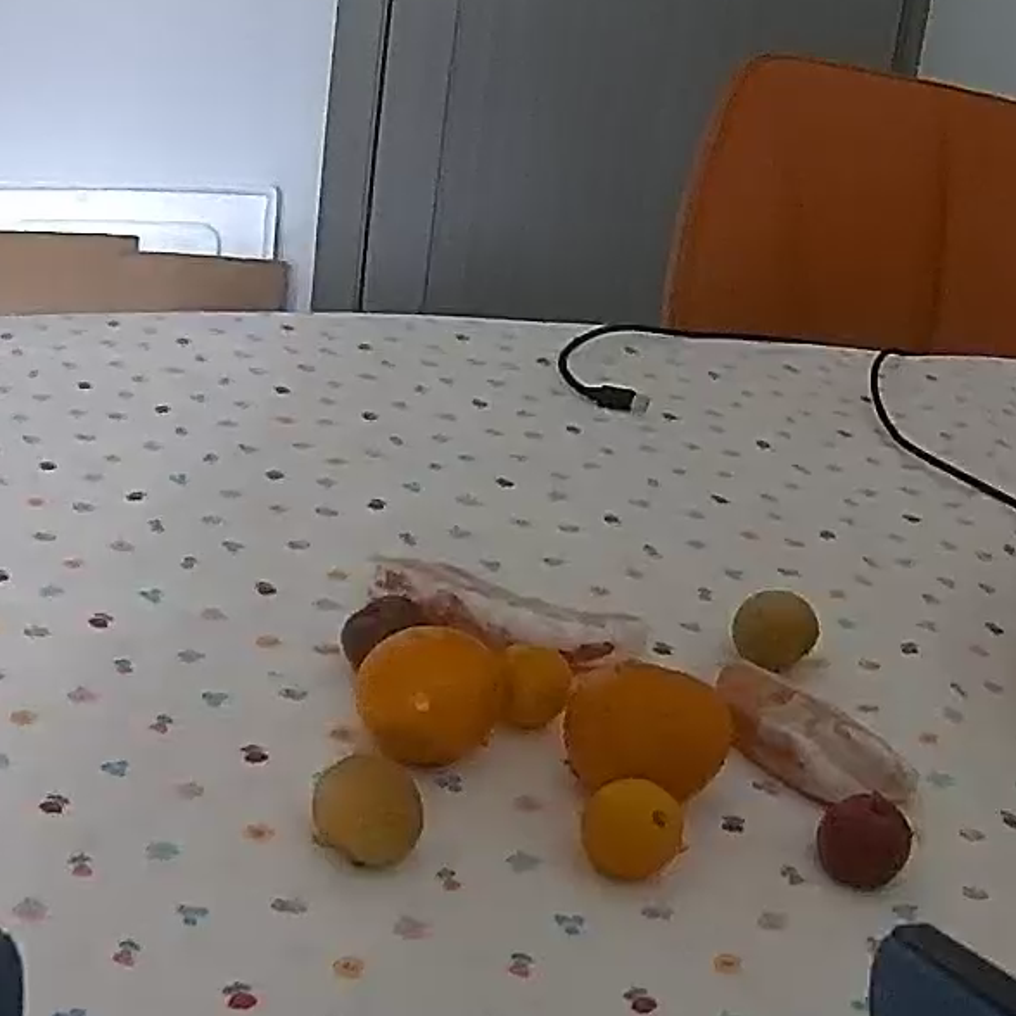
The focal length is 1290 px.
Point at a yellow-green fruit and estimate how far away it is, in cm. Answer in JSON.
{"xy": [365, 806], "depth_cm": 30.4}
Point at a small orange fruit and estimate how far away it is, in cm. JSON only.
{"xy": [635, 821], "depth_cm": 30.8}
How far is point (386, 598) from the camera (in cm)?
38.2
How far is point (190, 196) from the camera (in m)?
1.734
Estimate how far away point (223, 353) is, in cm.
59.7
